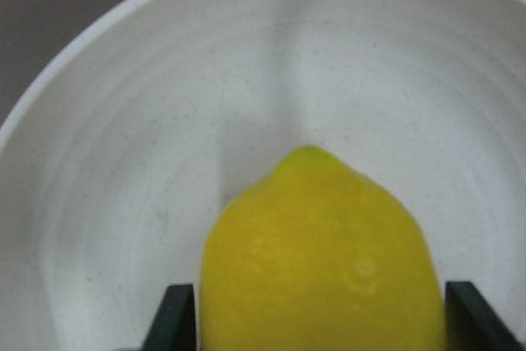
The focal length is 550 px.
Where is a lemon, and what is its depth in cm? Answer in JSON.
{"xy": [320, 300], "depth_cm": 12.2}
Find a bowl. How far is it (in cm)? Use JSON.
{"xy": [397, 57], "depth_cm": 16.3}
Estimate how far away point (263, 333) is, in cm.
12.4
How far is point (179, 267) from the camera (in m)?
0.168
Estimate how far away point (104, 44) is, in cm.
13.5
